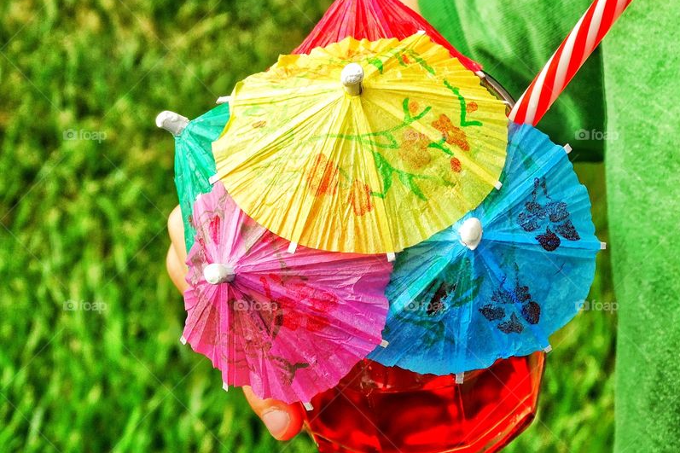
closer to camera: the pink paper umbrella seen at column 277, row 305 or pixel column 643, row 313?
pink paper umbrella seen at column 277, row 305
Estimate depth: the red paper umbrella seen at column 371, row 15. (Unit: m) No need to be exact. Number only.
0.48
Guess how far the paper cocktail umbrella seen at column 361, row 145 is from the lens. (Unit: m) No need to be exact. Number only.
0.42
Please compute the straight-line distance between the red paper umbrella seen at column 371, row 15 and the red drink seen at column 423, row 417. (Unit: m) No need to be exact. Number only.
0.15
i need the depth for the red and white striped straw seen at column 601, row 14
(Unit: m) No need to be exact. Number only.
0.45
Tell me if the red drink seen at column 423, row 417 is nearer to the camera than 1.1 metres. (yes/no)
Yes
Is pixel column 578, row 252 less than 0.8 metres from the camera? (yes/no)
Yes
